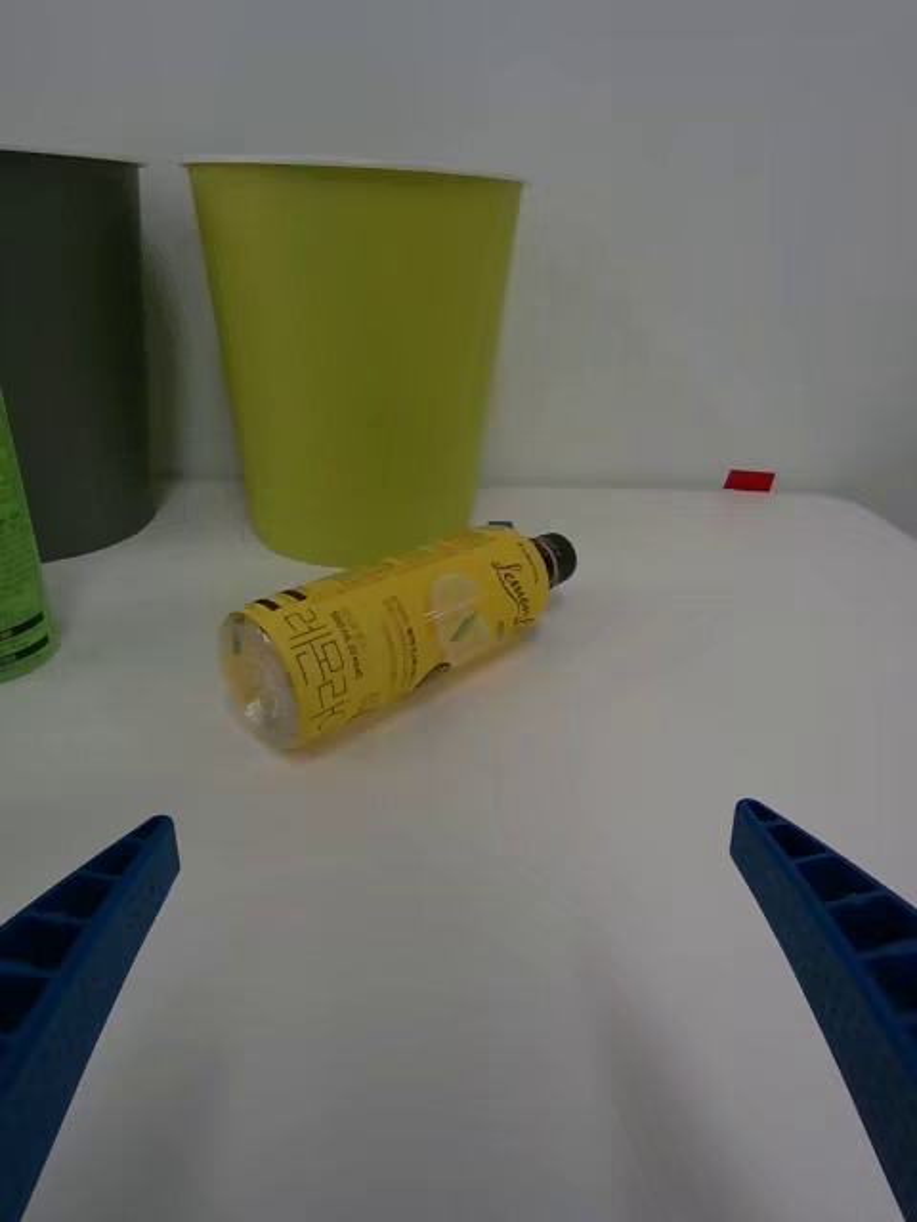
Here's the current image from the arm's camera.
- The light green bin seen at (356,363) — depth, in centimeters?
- About 41.7 cm.
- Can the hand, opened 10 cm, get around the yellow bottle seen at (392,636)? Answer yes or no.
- Yes.
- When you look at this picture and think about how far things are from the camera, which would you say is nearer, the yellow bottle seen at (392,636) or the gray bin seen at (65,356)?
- The yellow bottle, I think.
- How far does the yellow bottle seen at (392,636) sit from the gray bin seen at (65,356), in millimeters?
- Estimated: 276 mm.
